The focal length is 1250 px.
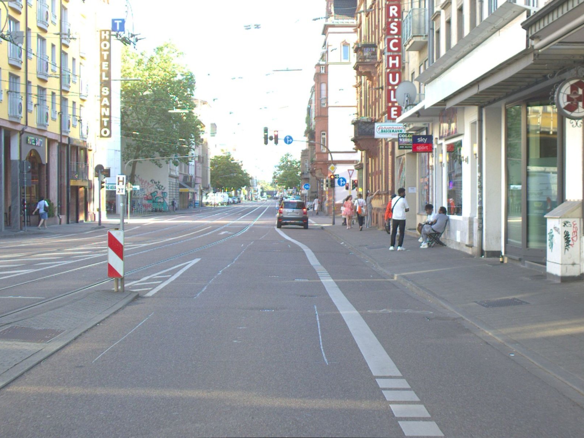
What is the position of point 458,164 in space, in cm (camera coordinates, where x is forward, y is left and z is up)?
(3731, -497, 163)

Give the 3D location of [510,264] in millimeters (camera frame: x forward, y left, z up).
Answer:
(26413, -4600, -946)

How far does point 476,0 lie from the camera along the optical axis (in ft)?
110

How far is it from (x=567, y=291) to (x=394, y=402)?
9.94 metres

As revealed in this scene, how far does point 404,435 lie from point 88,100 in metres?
73.1

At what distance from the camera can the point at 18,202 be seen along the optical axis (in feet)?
232

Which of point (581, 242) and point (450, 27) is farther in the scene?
point (450, 27)

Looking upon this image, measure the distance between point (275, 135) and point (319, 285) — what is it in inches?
2192

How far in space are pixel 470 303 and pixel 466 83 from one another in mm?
8144

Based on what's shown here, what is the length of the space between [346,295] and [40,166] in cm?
4325

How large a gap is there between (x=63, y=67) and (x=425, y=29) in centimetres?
3380

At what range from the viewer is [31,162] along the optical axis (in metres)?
62.8

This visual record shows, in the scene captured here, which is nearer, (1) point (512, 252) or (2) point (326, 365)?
(2) point (326, 365)

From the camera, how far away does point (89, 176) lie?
262 feet

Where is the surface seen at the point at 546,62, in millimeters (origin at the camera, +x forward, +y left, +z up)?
(20686, -4214, 2577)

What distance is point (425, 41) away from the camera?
42.2m

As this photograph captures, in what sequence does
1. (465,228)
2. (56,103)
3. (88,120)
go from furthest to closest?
(88,120) → (56,103) → (465,228)

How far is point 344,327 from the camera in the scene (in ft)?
49.1

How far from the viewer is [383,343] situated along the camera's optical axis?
13405 mm

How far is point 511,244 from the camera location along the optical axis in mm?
30306

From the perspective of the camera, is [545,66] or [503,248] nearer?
[545,66]

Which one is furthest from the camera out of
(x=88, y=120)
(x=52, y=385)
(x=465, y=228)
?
(x=88, y=120)

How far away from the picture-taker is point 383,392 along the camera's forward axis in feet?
32.2
